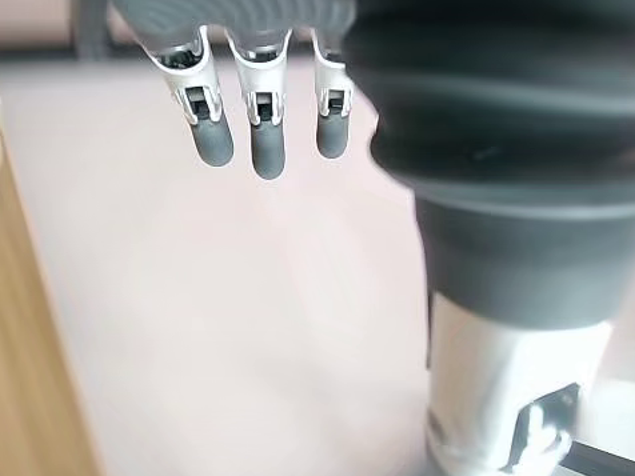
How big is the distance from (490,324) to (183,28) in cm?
7.8

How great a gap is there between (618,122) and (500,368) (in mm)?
42

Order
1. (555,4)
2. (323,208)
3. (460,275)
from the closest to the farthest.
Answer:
(555,4) → (460,275) → (323,208)

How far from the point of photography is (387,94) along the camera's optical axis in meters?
0.056

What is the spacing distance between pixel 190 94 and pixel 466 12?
116mm

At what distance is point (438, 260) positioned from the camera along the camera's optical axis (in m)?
0.068

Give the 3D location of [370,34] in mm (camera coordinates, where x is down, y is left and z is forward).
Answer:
(-28, -7, 54)

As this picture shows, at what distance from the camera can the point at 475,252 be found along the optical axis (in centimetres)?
6.1

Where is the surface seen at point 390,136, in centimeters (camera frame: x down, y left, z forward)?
(-1.6, -1.1, 6.2)

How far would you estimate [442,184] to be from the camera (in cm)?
5.8

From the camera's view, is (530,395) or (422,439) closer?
(530,395)

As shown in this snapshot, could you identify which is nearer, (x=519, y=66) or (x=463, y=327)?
(x=519, y=66)

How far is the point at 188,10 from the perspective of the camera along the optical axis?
71 mm

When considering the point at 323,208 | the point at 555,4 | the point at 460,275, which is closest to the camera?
the point at 555,4

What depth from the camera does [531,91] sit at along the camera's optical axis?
0.046 meters

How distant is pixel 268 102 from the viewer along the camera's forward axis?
0.151 m

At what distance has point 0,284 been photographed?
0.257 m

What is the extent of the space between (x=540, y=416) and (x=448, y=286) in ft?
0.098

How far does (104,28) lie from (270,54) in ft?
0.897

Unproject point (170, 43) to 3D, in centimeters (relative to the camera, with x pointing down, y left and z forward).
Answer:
(-5.4, 4.1, 10.6)

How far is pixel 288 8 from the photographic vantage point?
6.9 centimetres

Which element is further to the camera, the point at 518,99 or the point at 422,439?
the point at 422,439
